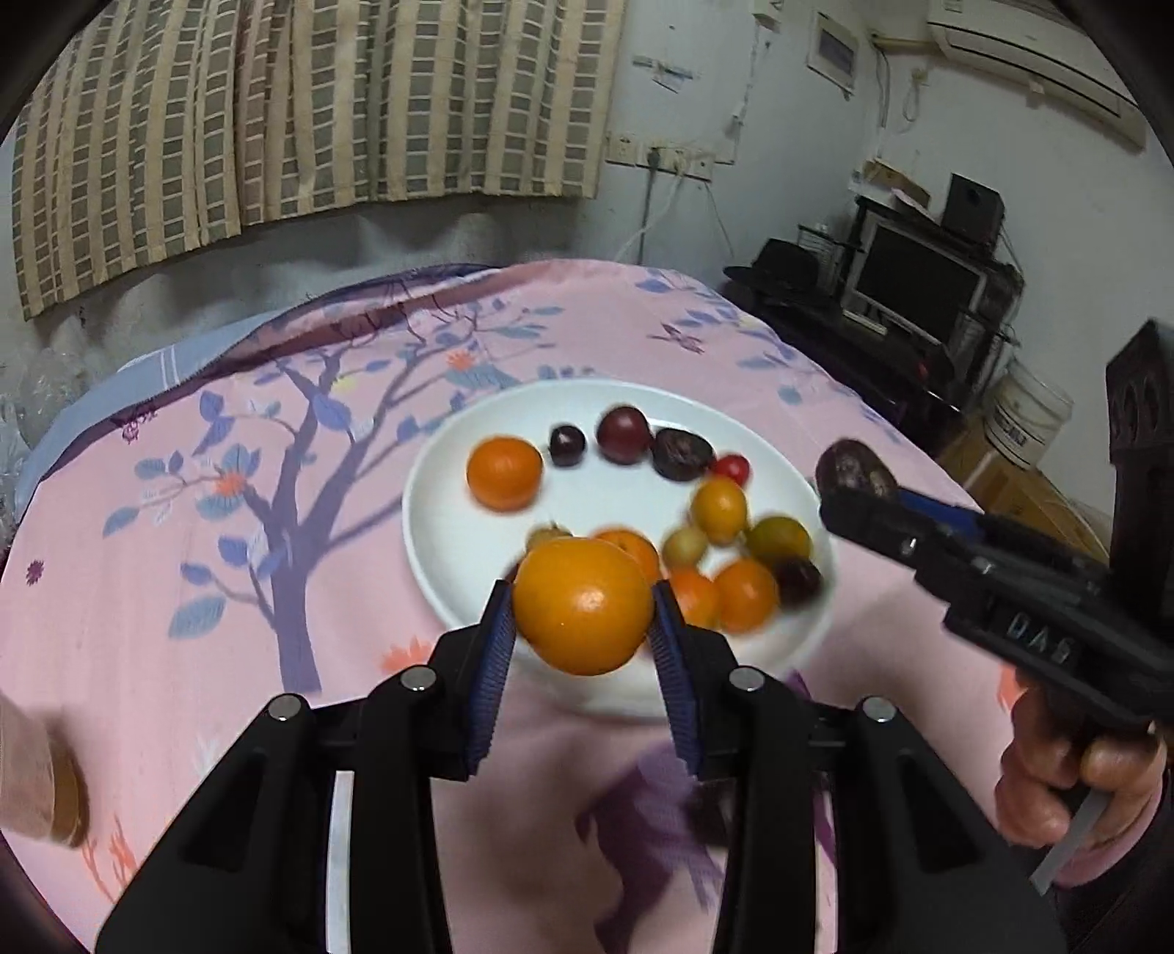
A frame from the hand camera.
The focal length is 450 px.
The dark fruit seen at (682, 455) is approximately 0.041 meters in width.
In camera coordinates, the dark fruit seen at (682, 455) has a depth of 0.305 meters.
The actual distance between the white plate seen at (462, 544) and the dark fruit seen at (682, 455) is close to 0.158 meters.
